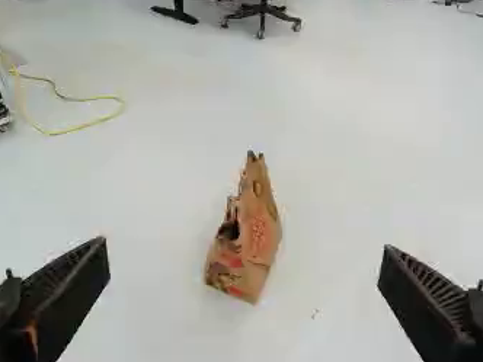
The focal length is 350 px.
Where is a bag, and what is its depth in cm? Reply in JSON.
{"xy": [245, 247], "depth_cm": 97.2}
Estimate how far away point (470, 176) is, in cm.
156.5
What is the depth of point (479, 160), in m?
1.659
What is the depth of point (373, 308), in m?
1.067
